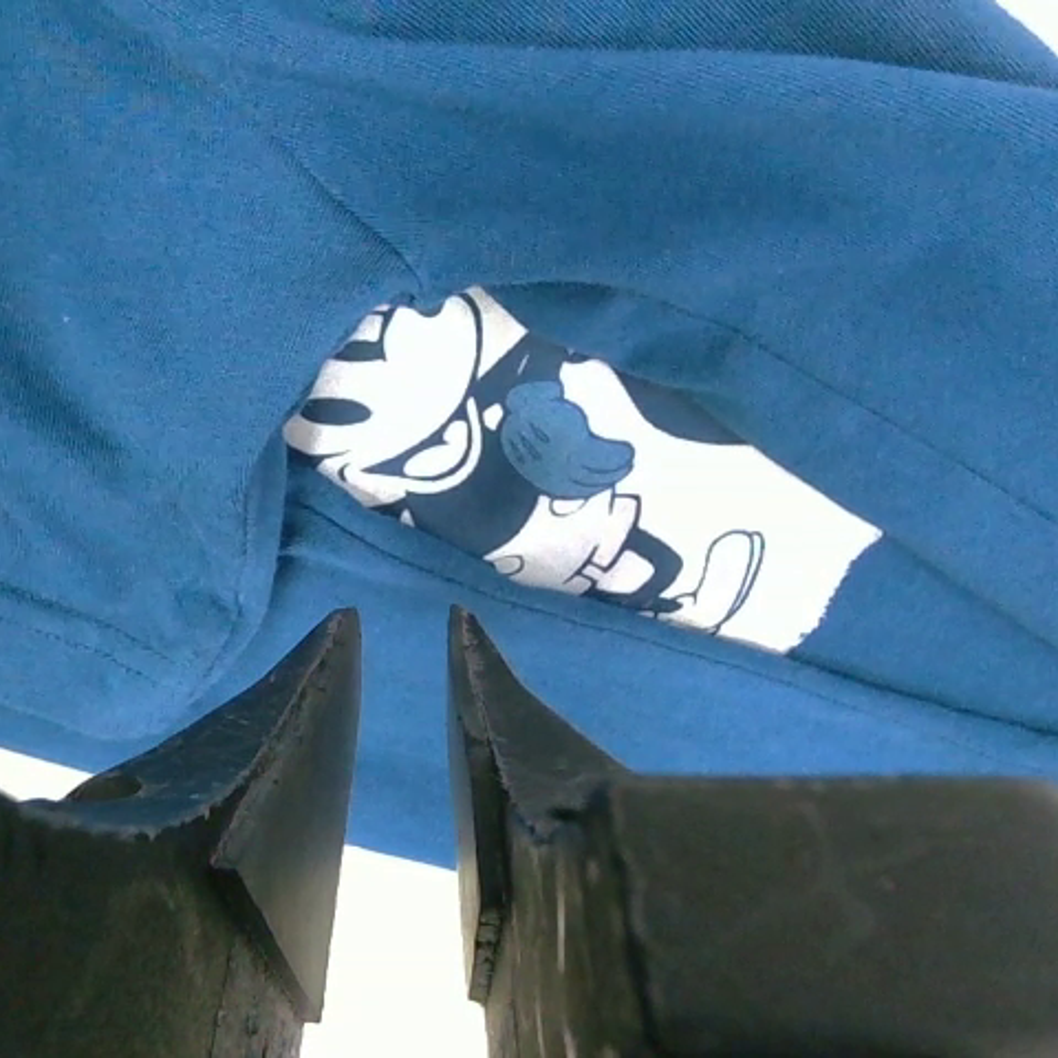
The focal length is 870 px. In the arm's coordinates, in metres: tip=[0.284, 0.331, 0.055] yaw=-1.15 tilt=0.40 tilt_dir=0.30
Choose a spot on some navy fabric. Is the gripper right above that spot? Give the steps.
Navy fabric: pixel (45, 252)
Spot straight below the gripper: (400, 536)
Error right in the image ≈ -0.059 m
Error up in the image ≈ 0.059 m
Image right, in the arm's axes = (cos(yaw), sin(yaw)) = (cos(-1.15), sin(-1.15)) = (0.408, -0.913)
Image up, in the arm's axes = (-sin(yaw), cos(yaw)) = (0.913, 0.408)
Move = error right · image right + error up · image up = -0.059 · (0.408, -0.913) + 0.059 · (0.913, 0.408) = (0.030, 0.078) m
Target = tip + move = (0.284, 0.331) + (0.030, 0.078) = (0.314, 0.409) m
Length of the move = √(0.030² + 0.078²) = 0.084 m
Lined up (within 0.02 m)? 0.084 ≥ 0.02, so no
